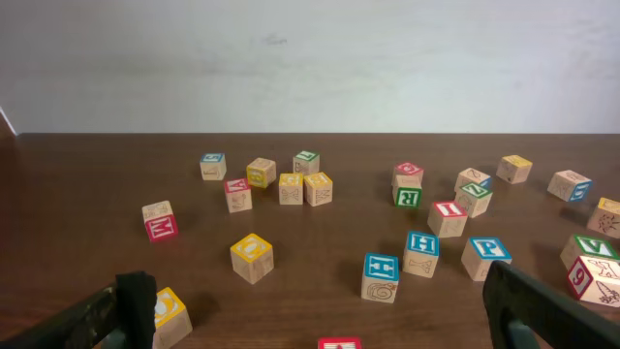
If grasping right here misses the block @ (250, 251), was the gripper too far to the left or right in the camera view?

right

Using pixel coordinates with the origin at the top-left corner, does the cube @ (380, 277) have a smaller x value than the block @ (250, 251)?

no

